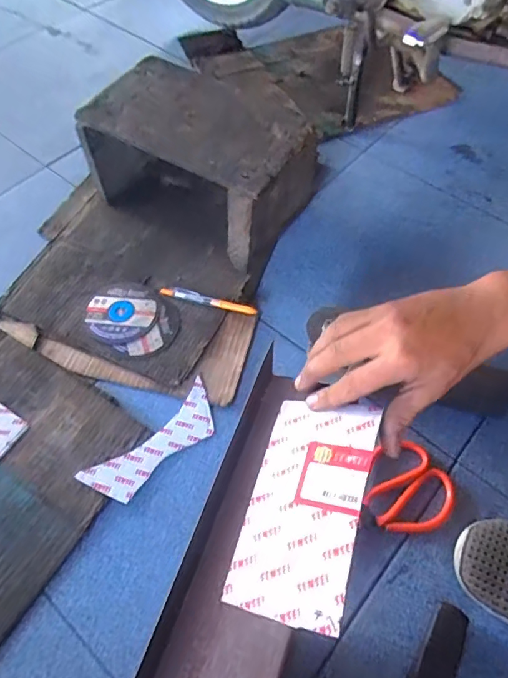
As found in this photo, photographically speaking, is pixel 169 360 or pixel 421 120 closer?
pixel 169 360

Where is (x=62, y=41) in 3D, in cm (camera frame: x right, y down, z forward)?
(-44.7, -69.2, 109.4)

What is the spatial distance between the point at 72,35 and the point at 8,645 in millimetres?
1209

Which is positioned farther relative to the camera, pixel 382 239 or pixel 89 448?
pixel 382 239

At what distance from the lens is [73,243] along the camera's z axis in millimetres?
728

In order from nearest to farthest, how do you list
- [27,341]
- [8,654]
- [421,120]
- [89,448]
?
[8,654] → [89,448] → [27,341] → [421,120]

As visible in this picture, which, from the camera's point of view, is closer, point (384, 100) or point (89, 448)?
point (89, 448)

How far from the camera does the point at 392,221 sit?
755 millimetres

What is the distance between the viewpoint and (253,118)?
62.7 centimetres

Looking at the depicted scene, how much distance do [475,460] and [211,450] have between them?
0.312 m

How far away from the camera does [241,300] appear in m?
0.652

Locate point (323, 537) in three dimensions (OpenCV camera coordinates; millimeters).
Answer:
(47, 135, 317)

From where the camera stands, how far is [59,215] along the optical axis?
767 millimetres

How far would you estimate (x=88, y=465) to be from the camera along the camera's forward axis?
1.765ft

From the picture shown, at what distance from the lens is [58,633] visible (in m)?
0.460

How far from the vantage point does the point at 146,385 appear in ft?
1.956

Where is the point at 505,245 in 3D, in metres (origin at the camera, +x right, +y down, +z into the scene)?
(0.389, -0.145, 0.723)

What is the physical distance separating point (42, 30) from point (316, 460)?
1.262 meters

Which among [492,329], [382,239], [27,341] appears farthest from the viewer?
[382,239]

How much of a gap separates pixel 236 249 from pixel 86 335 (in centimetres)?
23.7

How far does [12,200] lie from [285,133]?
18.86 inches

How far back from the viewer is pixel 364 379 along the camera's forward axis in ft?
1.139

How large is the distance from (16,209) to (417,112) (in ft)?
2.501
